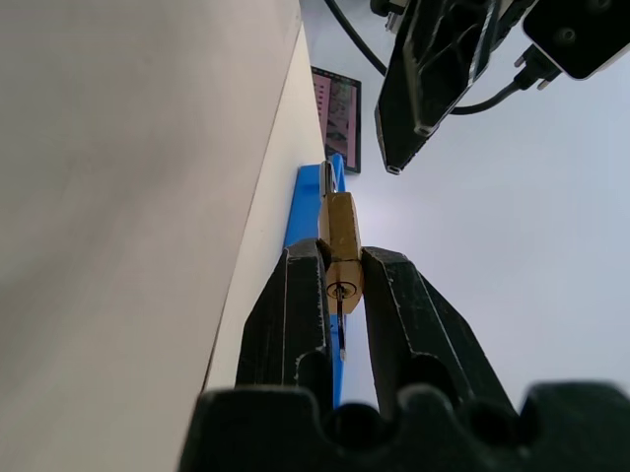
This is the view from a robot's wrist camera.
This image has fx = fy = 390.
(1) Find the real distance, not the image one, between pixel x=380, y=132 and pixel x=386, y=139. No need to be exact.
Solution: 5 mm
(2) how far away is pixel x=55, y=214 from the camera in this shot
1. 286 mm
2. 1108 mm
3. 145 mm
4. 563 mm
Solution: 3.
(3) What's the depth of pixel x=380, y=132 in this frame?
1. 274 mm
2. 186 mm
3. 86 mm
4. 127 mm
Solution: 4.
